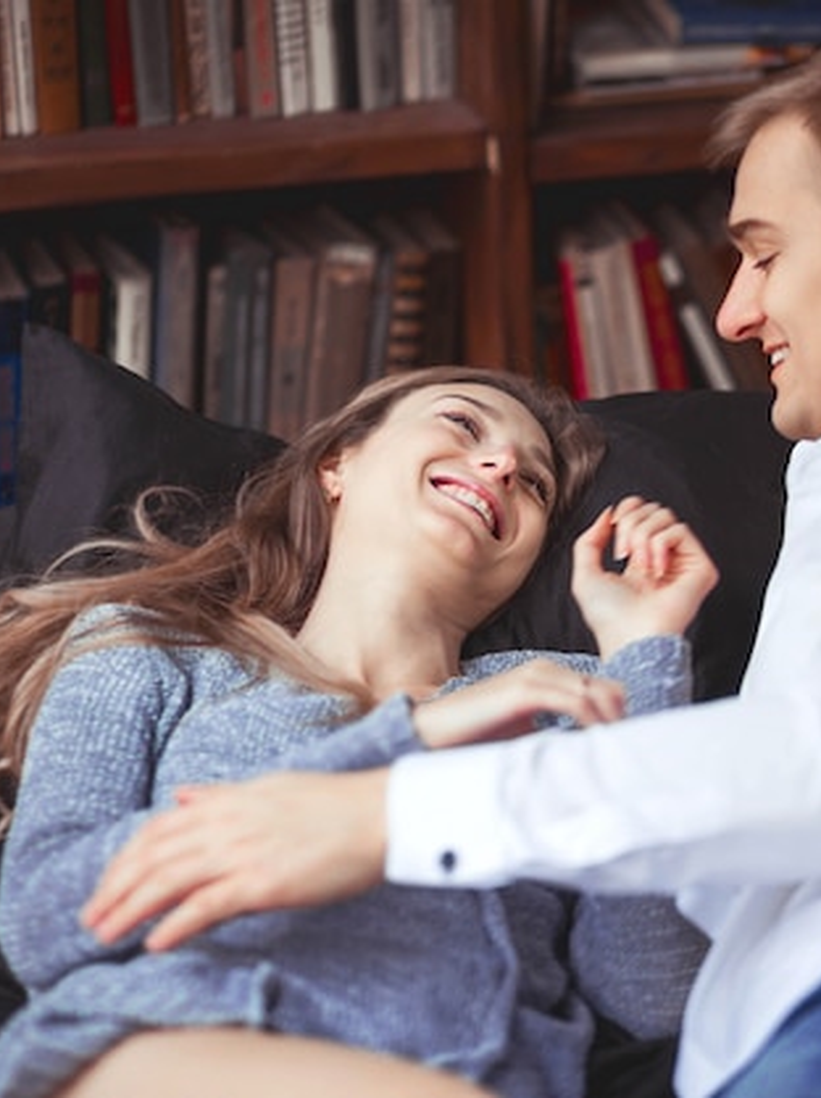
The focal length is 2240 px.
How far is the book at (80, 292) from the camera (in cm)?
284.8
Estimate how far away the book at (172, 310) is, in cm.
287.7
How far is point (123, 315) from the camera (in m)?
2.877
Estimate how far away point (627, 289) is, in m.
3.022
